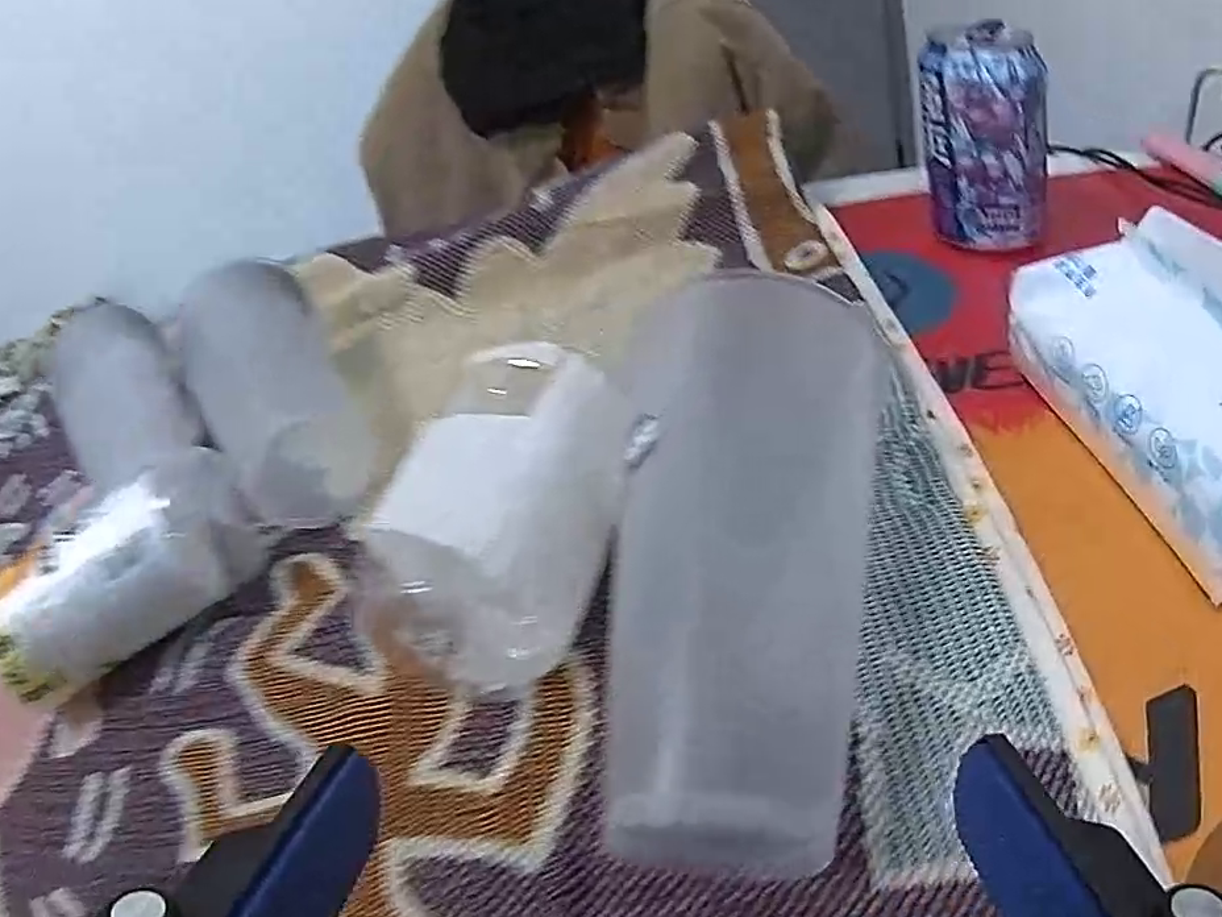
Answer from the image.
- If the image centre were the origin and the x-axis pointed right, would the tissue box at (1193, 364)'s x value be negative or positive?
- Positive.
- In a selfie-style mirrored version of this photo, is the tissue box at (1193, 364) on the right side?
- No.
